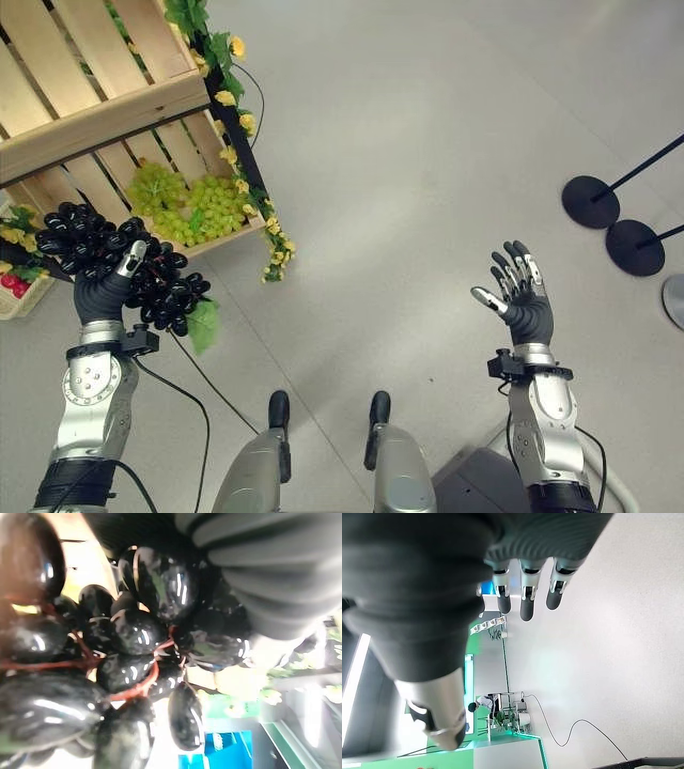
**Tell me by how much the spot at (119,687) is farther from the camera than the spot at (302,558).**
0.031 metres

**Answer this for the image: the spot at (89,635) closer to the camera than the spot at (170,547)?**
No

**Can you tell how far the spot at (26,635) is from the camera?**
0.068 metres

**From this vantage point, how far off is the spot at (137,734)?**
0.067 metres

